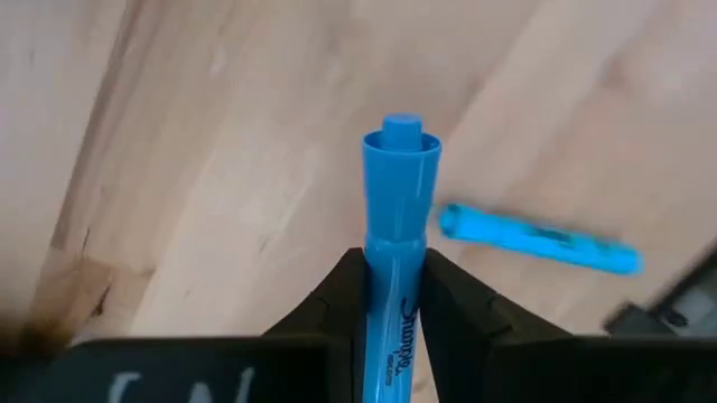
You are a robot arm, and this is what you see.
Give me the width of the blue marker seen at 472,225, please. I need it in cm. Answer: ~1.6 centimeters.
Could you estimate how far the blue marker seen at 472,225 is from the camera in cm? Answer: ~17.9 centimeters.
